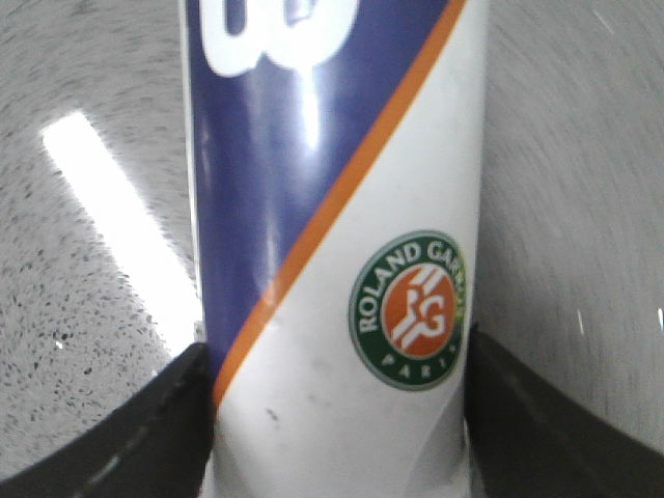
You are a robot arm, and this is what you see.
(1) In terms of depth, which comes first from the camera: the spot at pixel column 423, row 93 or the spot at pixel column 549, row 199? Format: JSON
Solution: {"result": "spot at pixel column 423, row 93"}
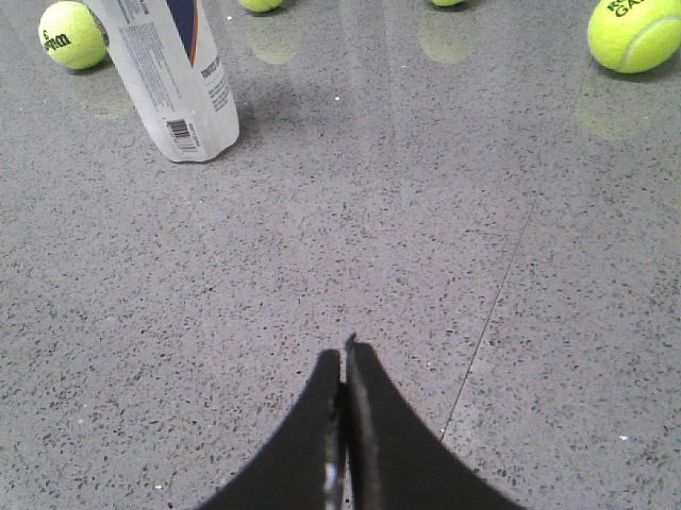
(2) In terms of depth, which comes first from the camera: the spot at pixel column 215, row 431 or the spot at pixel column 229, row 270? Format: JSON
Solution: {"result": "spot at pixel column 215, row 431"}
